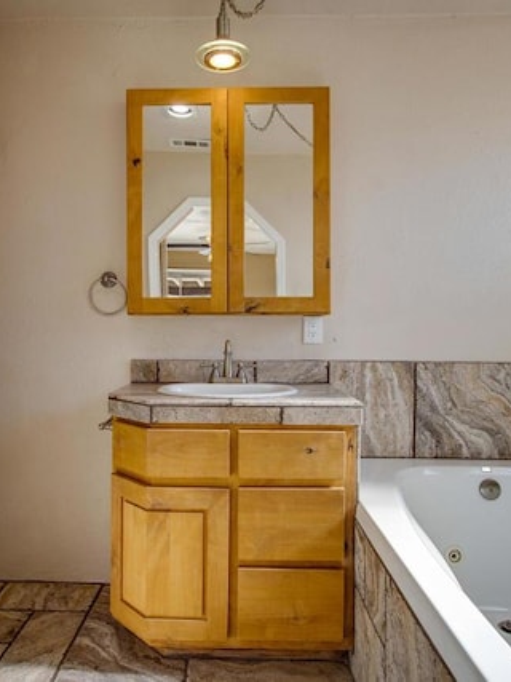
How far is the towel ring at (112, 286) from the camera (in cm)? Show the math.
Endpoints: (107, 270), (107, 316)
True size: about 19.4 cm
Size in pixels = 316 - 270 = 46 px
Focal length: about 510 px
Depth = focal length * true size / size in pixels = 510 * 19.4 / 46 = 215.1 cm
